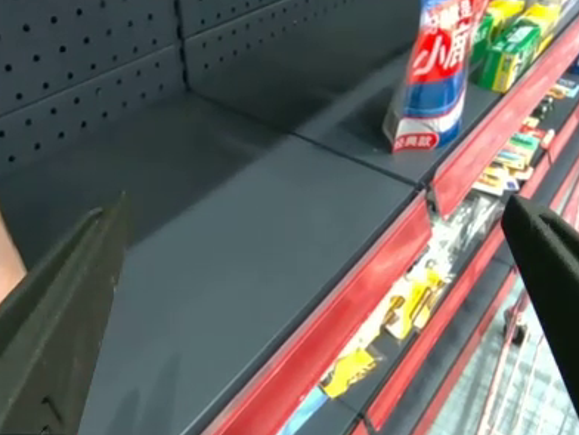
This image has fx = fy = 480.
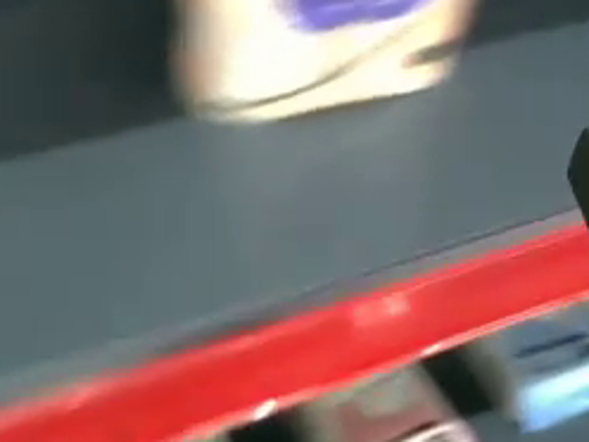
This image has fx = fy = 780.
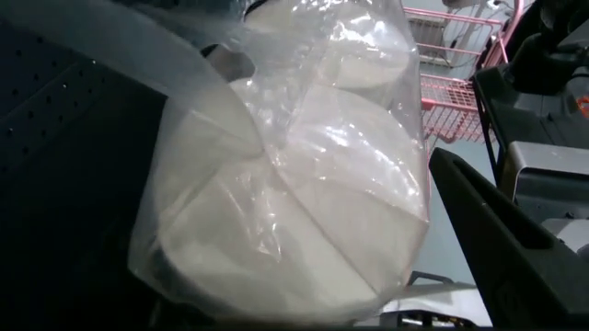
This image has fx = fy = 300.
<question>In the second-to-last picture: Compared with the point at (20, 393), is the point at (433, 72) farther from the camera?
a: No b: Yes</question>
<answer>b: Yes</answer>
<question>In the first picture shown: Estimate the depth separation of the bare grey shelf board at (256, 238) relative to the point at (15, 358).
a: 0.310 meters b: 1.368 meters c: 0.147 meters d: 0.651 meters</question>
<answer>a: 0.310 meters</answer>
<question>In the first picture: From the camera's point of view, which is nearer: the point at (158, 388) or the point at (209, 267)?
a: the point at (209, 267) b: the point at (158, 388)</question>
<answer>b: the point at (158, 388)</answer>
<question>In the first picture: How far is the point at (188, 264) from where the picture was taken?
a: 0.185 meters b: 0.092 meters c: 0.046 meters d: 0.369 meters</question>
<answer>d: 0.369 meters</answer>
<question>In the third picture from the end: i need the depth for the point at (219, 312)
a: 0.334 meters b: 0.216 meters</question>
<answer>a: 0.334 meters</answer>
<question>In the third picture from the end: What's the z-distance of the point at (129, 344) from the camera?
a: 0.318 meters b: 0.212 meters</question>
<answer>a: 0.318 meters</answer>
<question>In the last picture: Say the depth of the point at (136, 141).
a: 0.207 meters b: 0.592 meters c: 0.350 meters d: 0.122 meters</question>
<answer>c: 0.350 meters</answer>
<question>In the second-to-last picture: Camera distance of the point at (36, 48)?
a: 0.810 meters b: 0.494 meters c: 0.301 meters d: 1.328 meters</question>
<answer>b: 0.494 meters</answer>
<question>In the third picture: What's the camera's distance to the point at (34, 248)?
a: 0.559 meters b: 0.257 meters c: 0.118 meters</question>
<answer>b: 0.257 meters</answer>
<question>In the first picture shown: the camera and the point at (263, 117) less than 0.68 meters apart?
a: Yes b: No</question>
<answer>a: Yes</answer>
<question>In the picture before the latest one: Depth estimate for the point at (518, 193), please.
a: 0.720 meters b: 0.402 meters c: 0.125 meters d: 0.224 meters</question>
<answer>b: 0.402 meters</answer>
